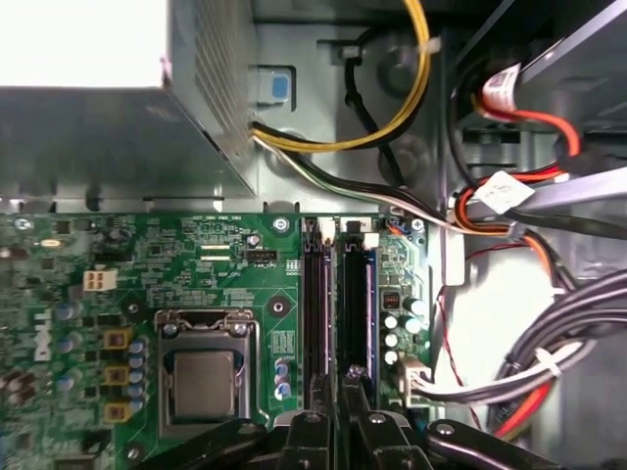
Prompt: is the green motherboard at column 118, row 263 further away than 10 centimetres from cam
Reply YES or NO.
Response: YES

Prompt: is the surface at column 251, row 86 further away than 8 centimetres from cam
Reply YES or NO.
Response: YES

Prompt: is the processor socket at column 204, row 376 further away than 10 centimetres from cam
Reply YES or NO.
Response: YES

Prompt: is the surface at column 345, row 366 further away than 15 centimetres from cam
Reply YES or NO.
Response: YES

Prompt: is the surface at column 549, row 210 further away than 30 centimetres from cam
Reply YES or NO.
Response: NO

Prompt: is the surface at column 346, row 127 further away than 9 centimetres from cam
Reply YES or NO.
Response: YES

